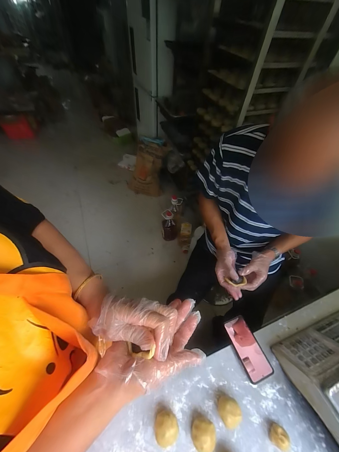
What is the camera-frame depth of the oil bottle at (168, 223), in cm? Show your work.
Edges: (168, 209), (170, 241)
Physical size parallel to the image plane ≈ 28.7 cm
Apparent size = √((170 - 168)² + (241 - 209)²) = 32 px
Focal length ≈ 180 px
Distance from the camera = focal length × physical size / apparent size = 180 × 28.7 / 32 = 161.4 cm
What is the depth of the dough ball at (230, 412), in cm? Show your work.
Edges: (220, 394), (236, 426)
Physical size parallel to the image plane ≈ 9.2 cm
Apparent size = √((236 - 220)² + (426 - 394)²) = 36 px
Distance from the camera = focal length × physical size / apparent size = 180 × 9.2 / 36 = 46.0 cm
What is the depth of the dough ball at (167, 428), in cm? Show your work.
Edges: (164, 408), (167, 448)
Physical size parallel to the image plane ≈ 9.7 cm
Apparent size = √((167 - 164)² + (448 - 408)²) = 40 px
Distance from the camera = focal length × physical size / apparent size = 180 × 9.7 / 40 = 43.6 cm
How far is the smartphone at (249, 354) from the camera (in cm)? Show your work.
Edges: (230, 319), (264, 379)
Physical size parallel to the image plane ≈ 21.0 cm
Apparent size = √((264 - 230)² + (379 - 319)²) = 69 px
Distance from the camera = focal length × physical size / apparent size = 180 × 21.0 / 69 = 54.8 cm
